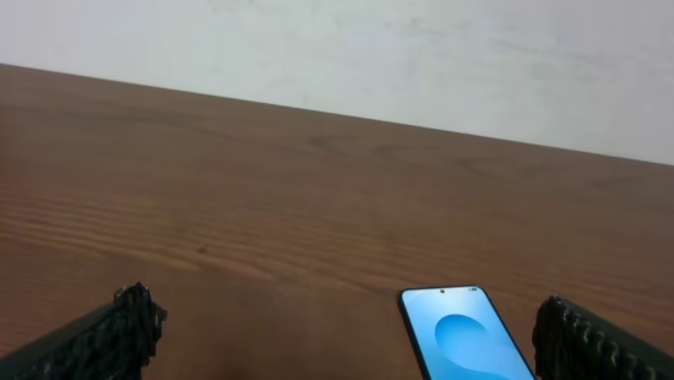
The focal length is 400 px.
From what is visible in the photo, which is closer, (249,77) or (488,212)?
(488,212)

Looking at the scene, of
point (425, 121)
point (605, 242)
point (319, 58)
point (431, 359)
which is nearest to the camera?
point (431, 359)

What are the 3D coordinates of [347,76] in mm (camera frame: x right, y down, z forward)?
(15, -167, 581)

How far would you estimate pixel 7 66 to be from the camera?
1.956 feet

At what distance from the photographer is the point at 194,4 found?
1.773 feet

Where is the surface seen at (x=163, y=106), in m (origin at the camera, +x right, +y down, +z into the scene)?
(-0.241, -0.117, 0.554)

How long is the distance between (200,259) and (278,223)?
0.264ft

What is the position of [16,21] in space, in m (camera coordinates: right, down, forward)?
(-0.459, -0.242, 0.568)

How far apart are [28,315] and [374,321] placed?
23.4cm

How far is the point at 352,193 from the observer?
1.441 feet

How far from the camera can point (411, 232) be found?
1.295 feet

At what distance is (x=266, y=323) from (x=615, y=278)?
0.332 meters

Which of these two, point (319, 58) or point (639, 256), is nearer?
point (639, 256)

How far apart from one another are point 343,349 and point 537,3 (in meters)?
0.506

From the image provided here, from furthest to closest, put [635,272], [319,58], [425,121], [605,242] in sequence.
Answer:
[425,121]
[319,58]
[605,242]
[635,272]

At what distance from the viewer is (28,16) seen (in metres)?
0.563

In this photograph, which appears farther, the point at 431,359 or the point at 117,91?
the point at 117,91

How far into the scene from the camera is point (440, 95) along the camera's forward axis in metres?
0.588

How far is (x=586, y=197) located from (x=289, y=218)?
384mm

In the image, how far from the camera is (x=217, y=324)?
0.921 ft

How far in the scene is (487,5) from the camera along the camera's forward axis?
52.0cm

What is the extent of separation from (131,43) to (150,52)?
28mm

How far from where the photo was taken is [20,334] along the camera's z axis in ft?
0.841
